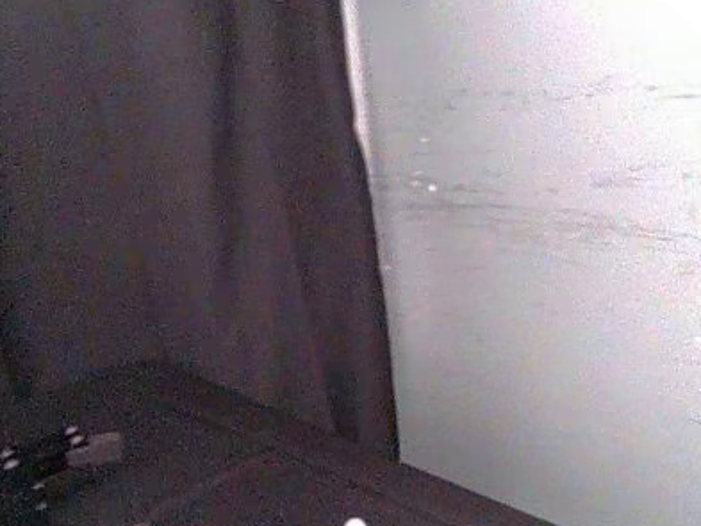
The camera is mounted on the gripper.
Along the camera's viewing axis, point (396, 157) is 0.916m out.
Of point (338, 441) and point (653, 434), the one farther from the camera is point (653, 434).
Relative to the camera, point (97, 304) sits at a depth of 0.861m.
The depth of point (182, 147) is 0.868m.
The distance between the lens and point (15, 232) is 0.788m.
